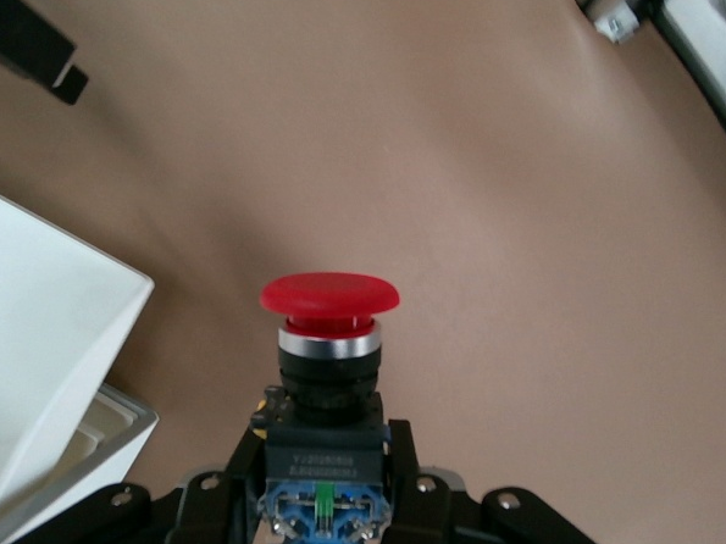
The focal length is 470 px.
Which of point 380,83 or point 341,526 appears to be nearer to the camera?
point 341,526

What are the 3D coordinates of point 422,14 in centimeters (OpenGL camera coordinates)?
(5.7, 24.4, -44.6)

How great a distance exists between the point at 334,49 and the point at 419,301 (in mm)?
252

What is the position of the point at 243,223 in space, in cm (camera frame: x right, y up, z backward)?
(-11.4, 4.6, -45.0)

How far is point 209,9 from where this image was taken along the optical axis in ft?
1.46

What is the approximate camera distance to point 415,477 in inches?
4.68

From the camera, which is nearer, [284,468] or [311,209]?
[284,468]

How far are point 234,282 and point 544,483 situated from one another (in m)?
0.36

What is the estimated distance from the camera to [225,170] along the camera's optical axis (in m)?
0.45

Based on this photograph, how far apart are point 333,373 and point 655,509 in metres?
0.49

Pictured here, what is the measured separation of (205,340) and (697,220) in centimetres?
48.7

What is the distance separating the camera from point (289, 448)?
0.13m

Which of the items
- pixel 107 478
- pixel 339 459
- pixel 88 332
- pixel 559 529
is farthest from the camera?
pixel 107 478

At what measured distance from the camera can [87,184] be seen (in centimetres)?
44.8

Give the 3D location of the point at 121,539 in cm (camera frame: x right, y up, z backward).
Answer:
(-5.3, -5.8, -10.2)

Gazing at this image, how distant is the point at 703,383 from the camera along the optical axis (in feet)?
1.49

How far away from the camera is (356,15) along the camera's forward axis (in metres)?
0.45

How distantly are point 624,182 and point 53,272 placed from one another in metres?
0.48

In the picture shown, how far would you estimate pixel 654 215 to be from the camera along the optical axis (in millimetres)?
450

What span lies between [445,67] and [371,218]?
160 millimetres

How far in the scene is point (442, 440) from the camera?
0.45 meters

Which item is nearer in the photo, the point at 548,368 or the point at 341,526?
the point at 341,526

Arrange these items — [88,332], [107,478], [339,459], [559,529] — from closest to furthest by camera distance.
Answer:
[559,529] → [339,459] → [88,332] → [107,478]
